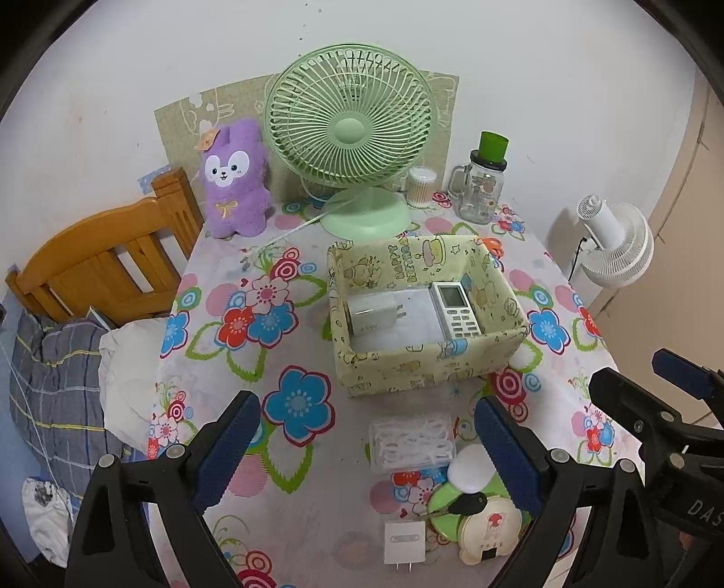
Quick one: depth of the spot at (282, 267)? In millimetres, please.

435

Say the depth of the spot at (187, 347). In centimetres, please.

34.3

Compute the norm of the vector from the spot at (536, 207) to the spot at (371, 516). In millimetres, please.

860

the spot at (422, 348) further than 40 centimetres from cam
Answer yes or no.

No

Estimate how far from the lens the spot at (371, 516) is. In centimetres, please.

23.1

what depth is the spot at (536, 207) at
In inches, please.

26.6

